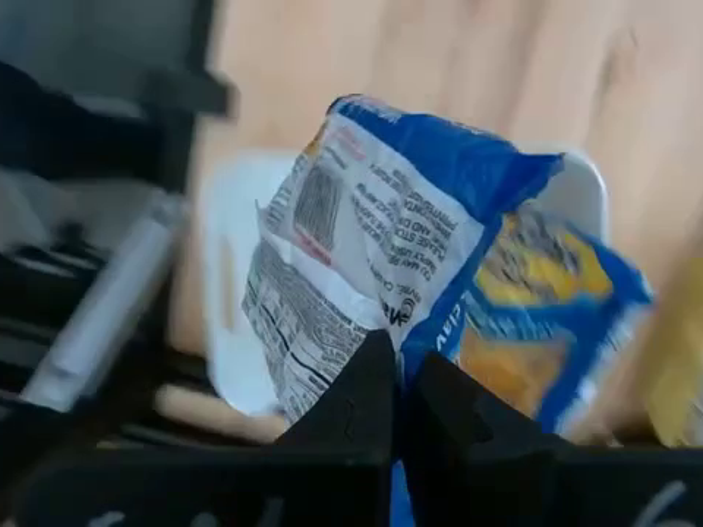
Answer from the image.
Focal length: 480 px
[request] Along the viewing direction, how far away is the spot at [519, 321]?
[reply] ~8 inches
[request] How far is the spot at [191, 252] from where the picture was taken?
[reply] ~13 inches
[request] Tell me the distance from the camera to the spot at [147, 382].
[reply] ~12 inches
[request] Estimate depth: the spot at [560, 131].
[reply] ~11 inches
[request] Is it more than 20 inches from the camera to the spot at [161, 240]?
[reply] no
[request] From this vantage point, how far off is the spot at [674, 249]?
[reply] ~11 inches
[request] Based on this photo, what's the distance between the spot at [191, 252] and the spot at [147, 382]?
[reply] ~4 inches
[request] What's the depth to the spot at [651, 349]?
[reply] ~12 inches
